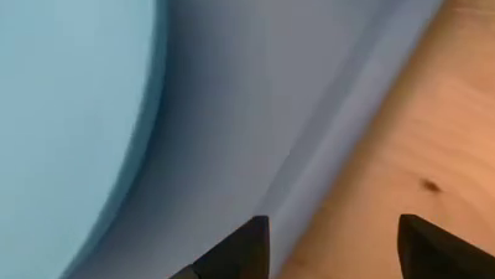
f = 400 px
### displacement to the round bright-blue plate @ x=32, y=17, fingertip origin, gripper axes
left 125 mm, then up 53 mm, then forward 88 mm

